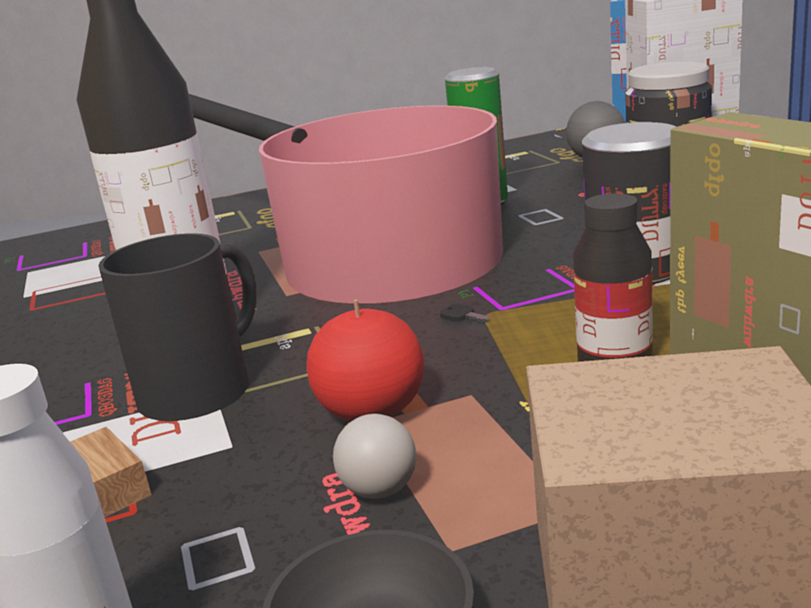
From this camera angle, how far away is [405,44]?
11.156 ft

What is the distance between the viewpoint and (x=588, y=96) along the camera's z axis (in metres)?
3.468

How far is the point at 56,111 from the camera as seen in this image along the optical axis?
352.3 centimetres

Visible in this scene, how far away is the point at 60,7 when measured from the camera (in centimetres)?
336.5

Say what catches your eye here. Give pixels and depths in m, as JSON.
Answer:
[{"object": "bottle", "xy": [613, 282], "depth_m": 0.510}, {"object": "ball", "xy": [375, 456], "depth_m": 0.428}]

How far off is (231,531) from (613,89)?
2.483 feet

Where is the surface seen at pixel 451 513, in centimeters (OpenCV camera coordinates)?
(2.3, 10.4, 43.3)

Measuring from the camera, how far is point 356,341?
0.491 m

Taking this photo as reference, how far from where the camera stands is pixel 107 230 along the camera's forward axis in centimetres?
97.3

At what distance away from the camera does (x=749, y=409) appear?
1.088 ft

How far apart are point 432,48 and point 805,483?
129.23 inches

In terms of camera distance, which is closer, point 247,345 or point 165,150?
point 165,150

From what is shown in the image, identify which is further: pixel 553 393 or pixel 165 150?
pixel 165 150

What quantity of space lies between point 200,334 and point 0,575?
0.787 feet

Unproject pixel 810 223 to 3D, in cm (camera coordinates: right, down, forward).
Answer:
(16.8, -3.3, 36.1)

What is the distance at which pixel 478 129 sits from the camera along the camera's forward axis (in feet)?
2.541

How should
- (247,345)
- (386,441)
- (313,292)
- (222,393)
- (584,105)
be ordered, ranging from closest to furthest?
(386,441), (222,393), (247,345), (313,292), (584,105)

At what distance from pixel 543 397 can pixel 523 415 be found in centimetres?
15.5
